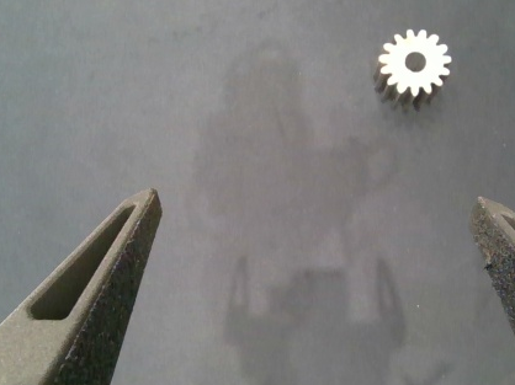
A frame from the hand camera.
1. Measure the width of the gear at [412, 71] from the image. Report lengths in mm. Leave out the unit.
49
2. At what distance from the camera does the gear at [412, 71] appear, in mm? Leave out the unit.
306
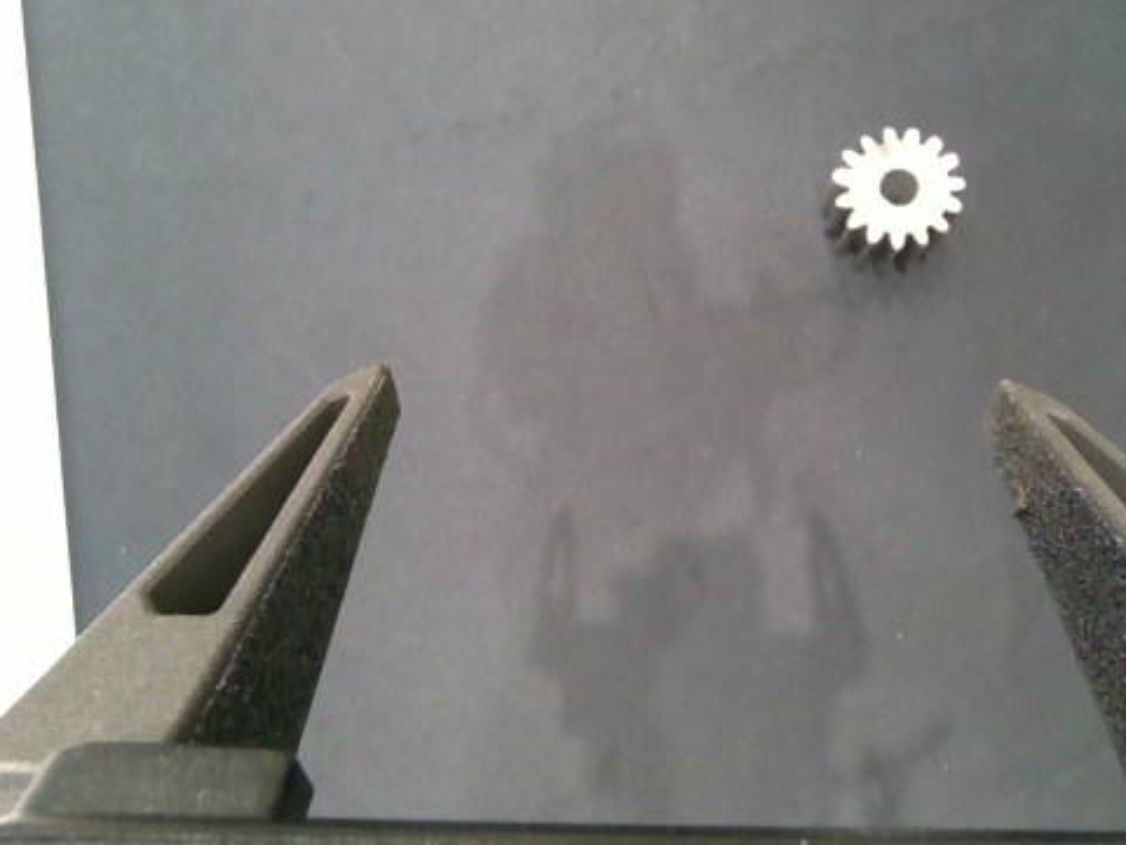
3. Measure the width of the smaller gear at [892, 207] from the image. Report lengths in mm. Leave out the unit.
51
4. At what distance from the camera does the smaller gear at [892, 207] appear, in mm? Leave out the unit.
303
